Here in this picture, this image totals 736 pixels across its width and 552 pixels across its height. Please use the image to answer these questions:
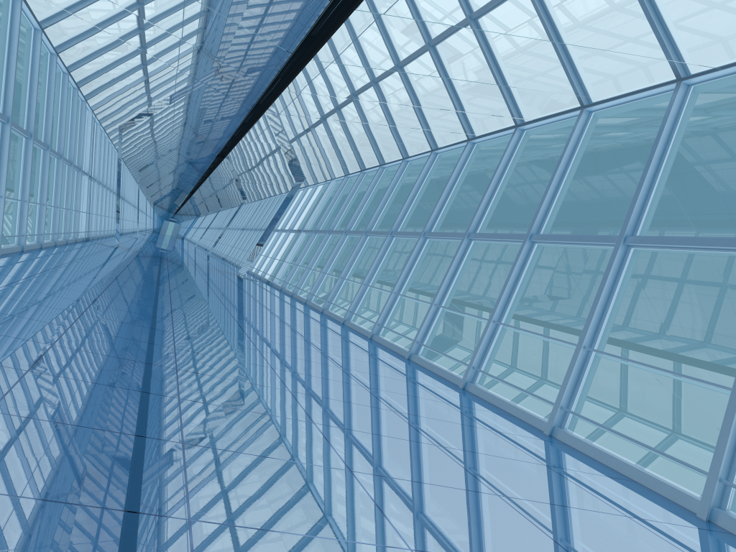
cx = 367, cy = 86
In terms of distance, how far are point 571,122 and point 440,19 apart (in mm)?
41685

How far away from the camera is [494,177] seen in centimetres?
1129

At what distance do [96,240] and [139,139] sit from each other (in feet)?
13.5

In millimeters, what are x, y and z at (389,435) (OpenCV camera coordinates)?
(164, 2703, 4706)

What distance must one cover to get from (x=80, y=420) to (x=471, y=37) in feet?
16.3

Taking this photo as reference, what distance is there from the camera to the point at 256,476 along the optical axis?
10.4 ft

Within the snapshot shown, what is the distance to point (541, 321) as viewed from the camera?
3811 cm

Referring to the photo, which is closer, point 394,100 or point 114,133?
point 394,100

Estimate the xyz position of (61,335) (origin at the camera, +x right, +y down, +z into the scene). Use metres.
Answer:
(-2.71, 2.20, 5.39)

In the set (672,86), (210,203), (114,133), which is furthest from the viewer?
(210,203)

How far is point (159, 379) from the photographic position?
470 centimetres

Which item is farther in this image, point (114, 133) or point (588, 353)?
point (114, 133)

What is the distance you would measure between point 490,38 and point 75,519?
18.1 feet

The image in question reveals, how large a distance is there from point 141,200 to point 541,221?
55.3m

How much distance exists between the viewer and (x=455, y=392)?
7.78 metres

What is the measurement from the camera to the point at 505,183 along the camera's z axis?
128 feet

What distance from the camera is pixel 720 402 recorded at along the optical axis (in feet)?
144

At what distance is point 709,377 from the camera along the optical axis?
145 feet

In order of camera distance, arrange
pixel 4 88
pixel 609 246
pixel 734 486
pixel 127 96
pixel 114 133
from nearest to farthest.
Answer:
pixel 734 486
pixel 609 246
pixel 4 88
pixel 127 96
pixel 114 133

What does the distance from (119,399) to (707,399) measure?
170ft

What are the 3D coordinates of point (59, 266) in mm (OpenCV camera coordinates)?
(-5608, 3269, 11055)

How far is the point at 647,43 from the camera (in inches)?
261

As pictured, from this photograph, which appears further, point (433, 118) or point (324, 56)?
point (433, 118)
